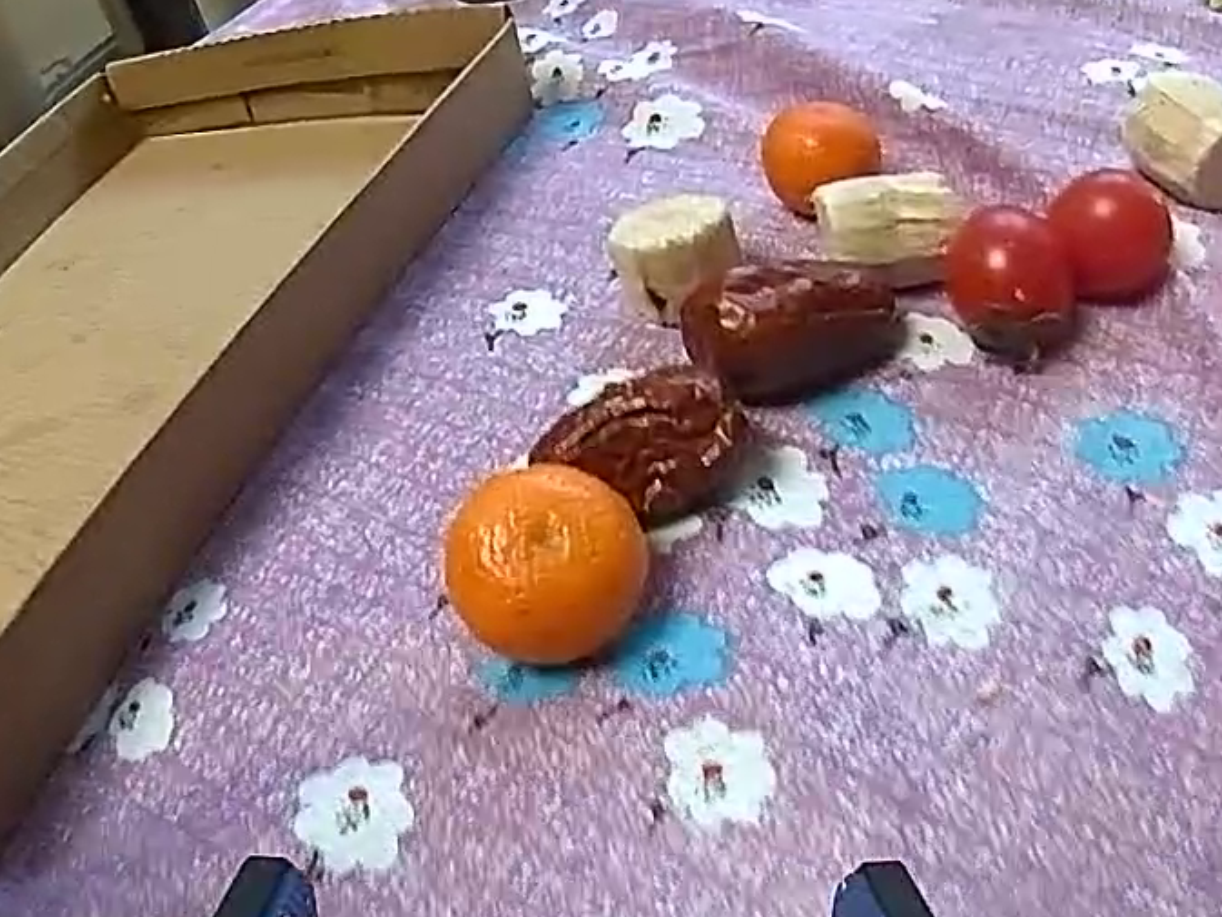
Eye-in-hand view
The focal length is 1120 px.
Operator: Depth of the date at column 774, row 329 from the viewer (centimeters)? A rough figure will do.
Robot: 23
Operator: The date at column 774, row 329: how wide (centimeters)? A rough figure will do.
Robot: 3
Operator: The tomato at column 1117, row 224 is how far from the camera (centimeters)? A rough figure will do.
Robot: 22
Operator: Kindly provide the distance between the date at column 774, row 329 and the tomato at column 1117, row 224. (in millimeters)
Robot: 86
